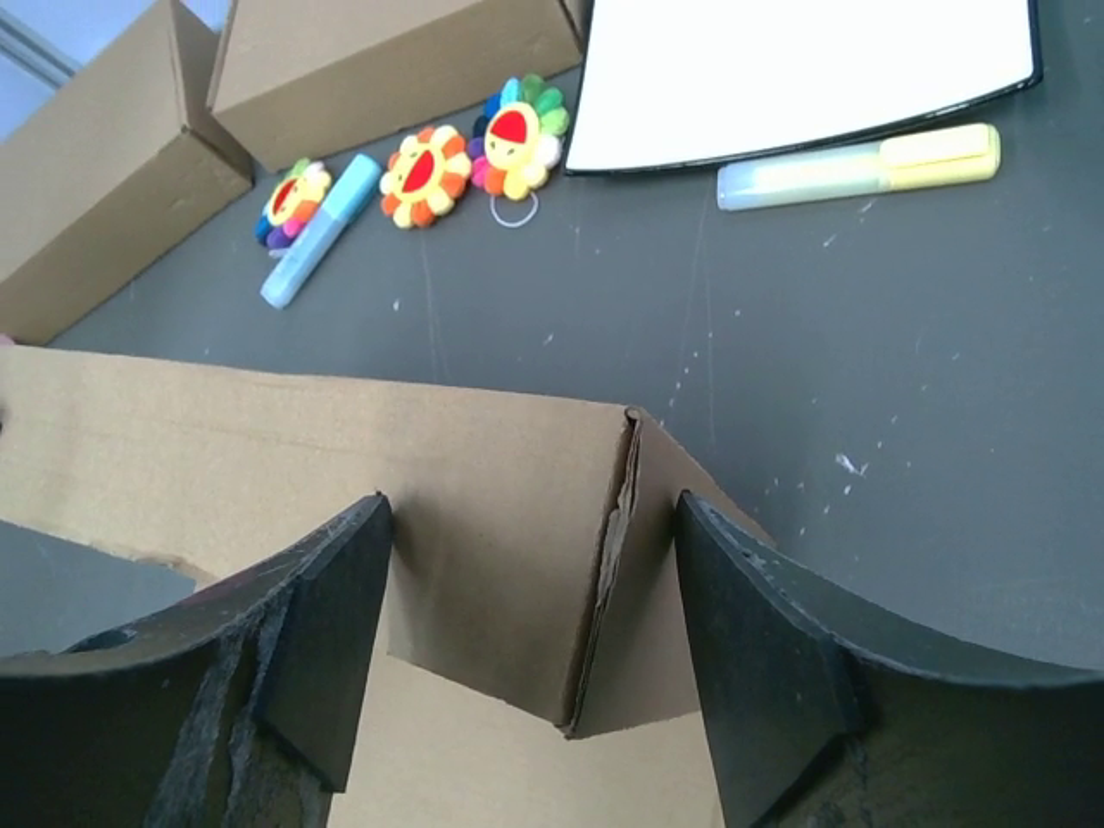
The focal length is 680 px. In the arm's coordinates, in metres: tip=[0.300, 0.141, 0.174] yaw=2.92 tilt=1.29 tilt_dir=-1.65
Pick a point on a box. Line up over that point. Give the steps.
Box: pixel (323, 81)
Spot straight below the gripper: (535, 511)
Offset right in the picture ≈ -0.202 m
Offset up in the picture ≈ 0.325 m
Picture right, in the arm's axes = (cos(yaw), sin(yaw)) = (cos(2.92), sin(2.92)) = (-0.976, 0.220)
Picture up, in the arm's axes = (-sin(yaw), cos(yaw)) = (-0.220, -0.976)
Move = offset right * picture right + offset up * picture up = -0.202 * (-0.976, 0.220) + 0.325 * (-0.220, -0.976) = (0.126, -0.362) m
Target = tip + move = (0.300, 0.141) + (0.126, -0.362) = (0.426, -0.221) m
Length of the move = sqrt(0.126^2 + (-0.362)^2) = 0.383 m
Lined up to begin with (within 0.02 m)? 0.383 >= 0.02, so no
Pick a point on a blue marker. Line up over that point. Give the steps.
Blue marker: pixel (354, 188)
Spot straight below the gripper: (535, 511)
Offset right in the picture ≈ -0.202 m
Offset up in the picture ≈ 0.270 m
Picture right, in the arm's axes = (cos(yaw), sin(yaw)) = (cos(2.92), sin(2.92)) = (-0.976, 0.220)
Picture up, in the arm's axes = (-sin(yaw), cos(yaw)) = (-0.220, -0.976)
Move = offset right * picture right + offset up * picture up = -0.202 * (-0.976, 0.220) + 0.270 * (-0.220, -0.976) = (0.138, -0.308) m
Target = tip + move = (0.300, 0.141) + (0.138, -0.308) = (0.438, -0.167) m
Length of the move = sqrt(0.138^2 + (-0.308)^2) = 0.338 m
Lined up to begin with (within 0.02 m)? 0.338 >= 0.02, so no
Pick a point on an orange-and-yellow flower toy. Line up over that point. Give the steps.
Orange-and-yellow flower toy: pixel (514, 147)
Spot straight below the gripper: (535, 511)
Offset right in the picture ≈ -0.082 m
Offset up in the picture ≈ 0.253 m
Picture right, in the arm's axes = (cos(yaw), sin(yaw)) = (cos(2.92), sin(2.92)) = (-0.976, 0.220)
Picture up, in the arm's axes = (-sin(yaw), cos(yaw)) = (-0.220, -0.976)
Move = offset right * picture right + offset up * picture up = -0.082 * (-0.976, 0.220) + 0.253 * (-0.220, -0.976) = (0.024, -0.265) m
Target = tip + move = (0.300, 0.141) + (0.024, -0.265) = (0.324, -0.124) m
Length of the move = sqrt(0.024^2 + (-0.265)^2) = 0.266 m
Lined up to begin with (within 0.02 m)? 0.266 >= 0.02, so no
